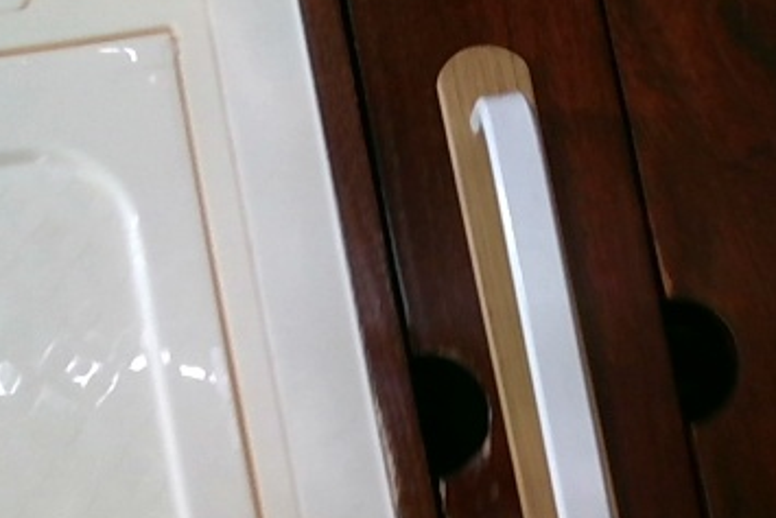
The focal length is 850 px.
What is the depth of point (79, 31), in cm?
25.7
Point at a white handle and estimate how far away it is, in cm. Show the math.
Location: (503, 119)
Endpoints: (531, 381), (585, 371)
Size in the image = √((585 − 531)² + (381 − 371)²) = 55 px
True size ≈ 1.5 cm
Distance from the camera = focal length × true size ÷ size in the image = 850 × 1.5 ÷ 55 = 23.2 cm
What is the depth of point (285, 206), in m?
0.260
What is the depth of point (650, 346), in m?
0.265
